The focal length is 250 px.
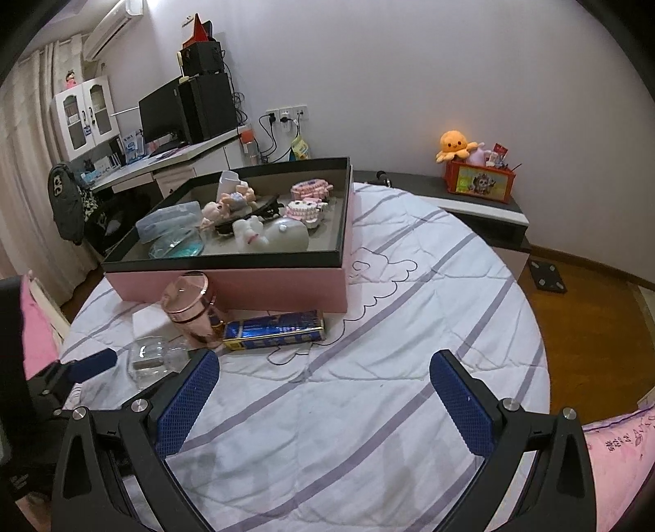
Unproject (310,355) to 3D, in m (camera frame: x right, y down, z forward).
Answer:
(-0.008, 0.054, 0.178)

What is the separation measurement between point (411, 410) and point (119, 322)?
301 mm

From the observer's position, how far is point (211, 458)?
122mm

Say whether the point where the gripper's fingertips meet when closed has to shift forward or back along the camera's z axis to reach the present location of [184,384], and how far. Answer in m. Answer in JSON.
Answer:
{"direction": "back", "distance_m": 0.052}

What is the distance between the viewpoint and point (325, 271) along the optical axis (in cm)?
17.5

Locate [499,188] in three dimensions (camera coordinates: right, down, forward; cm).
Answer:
(81.9, -42.8, 90.0)

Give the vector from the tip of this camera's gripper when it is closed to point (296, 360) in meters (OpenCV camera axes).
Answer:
(-0.020, 0.021, 0.047)

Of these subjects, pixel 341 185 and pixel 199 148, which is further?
pixel 199 148

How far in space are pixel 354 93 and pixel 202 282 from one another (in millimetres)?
1272

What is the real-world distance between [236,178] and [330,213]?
17.1 centimetres

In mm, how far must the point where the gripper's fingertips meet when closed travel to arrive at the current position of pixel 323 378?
44

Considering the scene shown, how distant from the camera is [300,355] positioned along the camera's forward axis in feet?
0.586

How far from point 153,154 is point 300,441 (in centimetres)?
191.0

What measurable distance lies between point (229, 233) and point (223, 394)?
210mm

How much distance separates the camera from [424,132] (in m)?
1.034

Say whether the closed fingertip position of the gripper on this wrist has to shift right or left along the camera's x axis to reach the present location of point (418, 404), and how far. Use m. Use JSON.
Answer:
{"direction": "right", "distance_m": 0.060}

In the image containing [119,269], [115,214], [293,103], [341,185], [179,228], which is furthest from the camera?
[115,214]

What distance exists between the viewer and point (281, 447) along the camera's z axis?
0.129 meters

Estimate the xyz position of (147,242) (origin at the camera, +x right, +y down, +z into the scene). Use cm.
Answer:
(-24.4, -5.3, 28.7)

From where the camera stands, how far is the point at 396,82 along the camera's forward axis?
2.950ft

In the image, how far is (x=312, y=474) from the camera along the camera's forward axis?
115 millimetres

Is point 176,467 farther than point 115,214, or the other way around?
point 115,214

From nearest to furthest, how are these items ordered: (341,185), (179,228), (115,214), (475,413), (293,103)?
1. (475,413)
2. (179,228)
3. (341,185)
4. (293,103)
5. (115,214)

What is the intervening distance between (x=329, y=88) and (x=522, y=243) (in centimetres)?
119.7

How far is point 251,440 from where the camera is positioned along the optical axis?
0.434ft

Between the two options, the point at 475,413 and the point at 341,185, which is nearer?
the point at 475,413

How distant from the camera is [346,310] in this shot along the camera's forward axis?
0.655 feet
